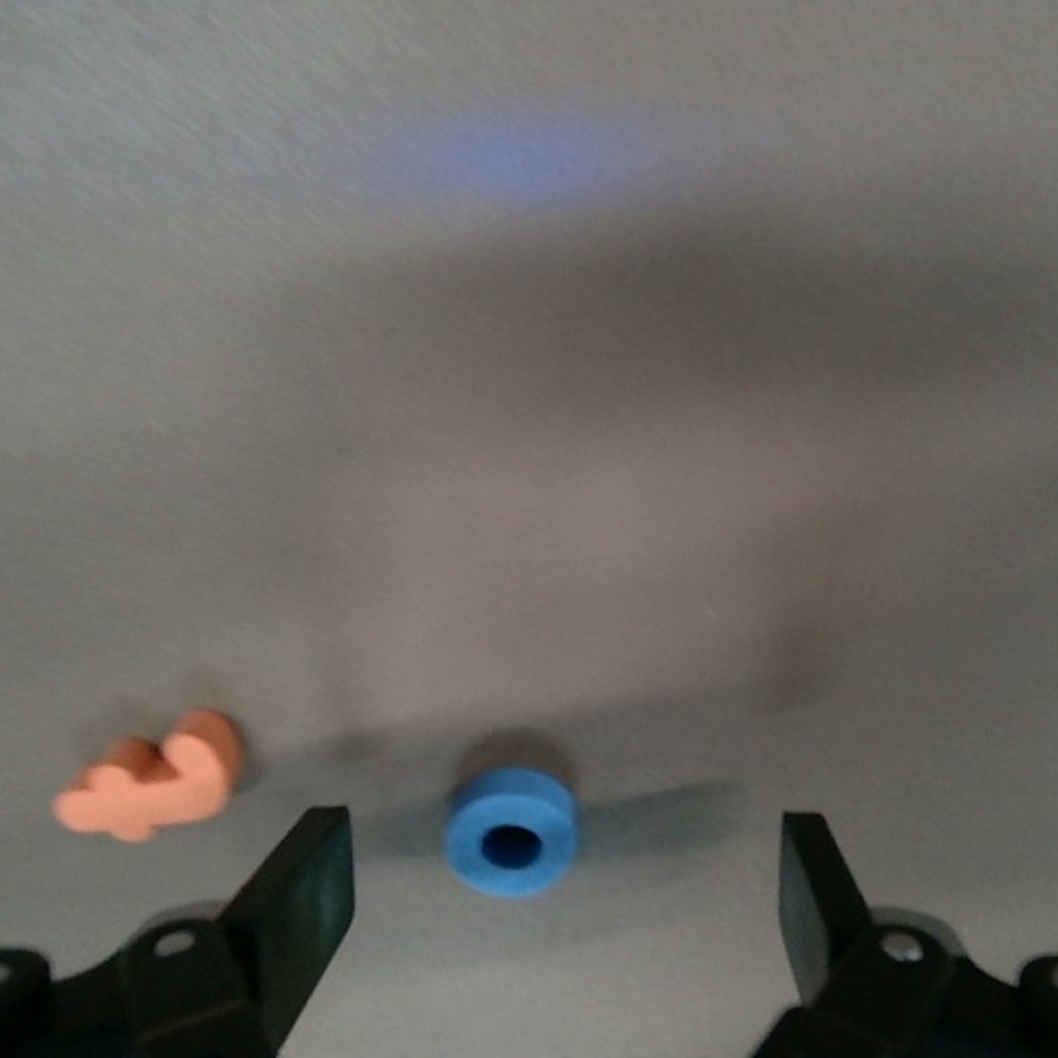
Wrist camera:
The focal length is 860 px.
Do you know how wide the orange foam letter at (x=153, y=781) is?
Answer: 1.6 centimetres
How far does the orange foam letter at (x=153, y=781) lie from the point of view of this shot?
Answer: 14.6 centimetres
